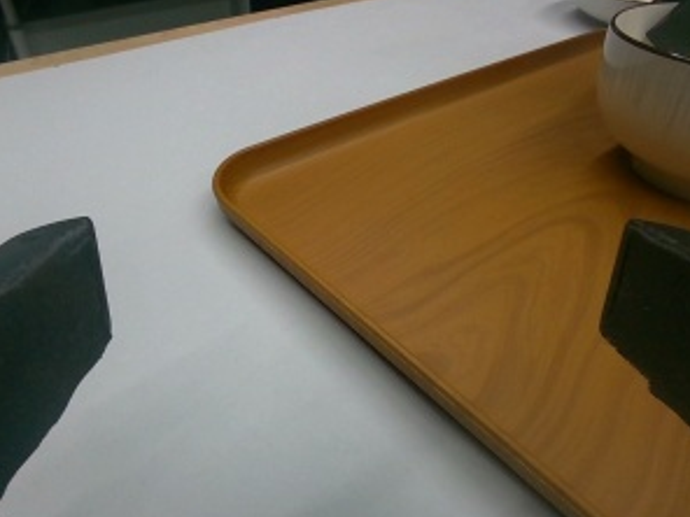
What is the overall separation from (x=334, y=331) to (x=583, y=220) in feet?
0.402

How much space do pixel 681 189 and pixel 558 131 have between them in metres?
0.074

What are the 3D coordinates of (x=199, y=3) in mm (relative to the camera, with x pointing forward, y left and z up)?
(1755, 516, 902)

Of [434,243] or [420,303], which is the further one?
[434,243]

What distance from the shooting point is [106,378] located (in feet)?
0.497

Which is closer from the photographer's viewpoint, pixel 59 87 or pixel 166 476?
pixel 166 476

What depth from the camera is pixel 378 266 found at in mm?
192

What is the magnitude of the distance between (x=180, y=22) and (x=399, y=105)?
5.699 ft

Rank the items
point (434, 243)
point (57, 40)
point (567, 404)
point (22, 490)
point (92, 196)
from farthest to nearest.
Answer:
point (57, 40)
point (92, 196)
point (434, 243)
point (567, 404)
point (22, 490)

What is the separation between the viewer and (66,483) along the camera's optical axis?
0.126m

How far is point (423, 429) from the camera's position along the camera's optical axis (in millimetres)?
142

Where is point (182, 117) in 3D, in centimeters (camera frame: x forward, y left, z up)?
(29.6, 9.6, 8.4)

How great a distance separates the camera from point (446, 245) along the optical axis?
20.3cm

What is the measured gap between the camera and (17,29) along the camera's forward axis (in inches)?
54.26

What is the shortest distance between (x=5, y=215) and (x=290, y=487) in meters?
0.179

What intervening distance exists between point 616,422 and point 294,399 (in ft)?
0.296

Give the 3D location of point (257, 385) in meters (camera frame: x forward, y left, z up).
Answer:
(0.152, 0.026, -0.038)

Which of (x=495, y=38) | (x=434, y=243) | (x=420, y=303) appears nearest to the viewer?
(x=420, y=303)

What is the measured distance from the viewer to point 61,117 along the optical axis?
29.2 cm

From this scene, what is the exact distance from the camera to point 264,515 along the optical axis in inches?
4.81

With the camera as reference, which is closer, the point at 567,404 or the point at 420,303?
the point at 567,404

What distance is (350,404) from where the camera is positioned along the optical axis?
0.483 feet

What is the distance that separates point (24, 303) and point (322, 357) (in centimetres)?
10.7
